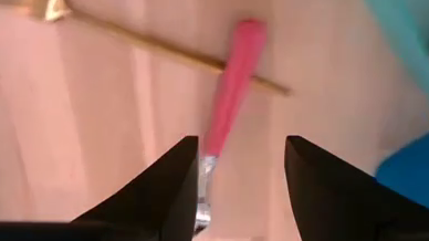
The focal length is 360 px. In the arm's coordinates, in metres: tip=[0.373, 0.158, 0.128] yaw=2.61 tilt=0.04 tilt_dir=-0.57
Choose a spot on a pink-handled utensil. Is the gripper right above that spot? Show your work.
Pink-handled utensil: pixel (229, 84)
Where the gripper would land: (232, 51)
Error right in the image ≈ -0.001 m
Error up in the image ≈ -0.022 m
Image right, in the arm's axes = (cos(yaw), sin(yaw)) = (cos(2.61), sin(2.61)) = (-0.862, 0.507)
Image up, in the arm's axes = (-sin(yaw), cos(yaw)) = (-0.507, -0.862)
Move = error right · image right + error up · image up = -0.001 · (-0.862, 0.507) + (-0.022) · (-0.507, -0.862) = (0.012, 0.018) m
New position = tip + move = (0.373, 0.158) + (0.012, 0.018) = (0.385, 0.176) m
Distance to move = √(0.012² + 0.018²) = 0.022 m
Lined up (within 0.02 m)? 0.022 ≥ 0.02, so no
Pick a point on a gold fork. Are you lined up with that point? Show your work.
Gold fork: pixel (128, 35)
Where the gripper would land: (232, 51)
Error right in the image ≈ -0.066 m
Error up in the image ≈ 0.008 m
Image right, in the arm's axes = (cos(yaw), sin(yaw)) = (cos(2.61), sin(2.61)) = (-0.862, 0.507)
Image up, in the arm's axes = (-sin(yaw), cos(yaw)) = (-0.507, -0.862)
Move = error right · image right + error up · image up = -0.066 · (-0.862, 0.507) + 0.008 · (-0.507, -0.862) = (0.053, -0.040) m
New position = tip + move = (0.373, 0.158) + (0.053, -0.040) = (0.426, 0.118) m
Distance to move = √(0.053² + (-0.040)²) = 0.066 m
Lined up (within 0.02 m)? 0.066 ≥ 0.02, so no
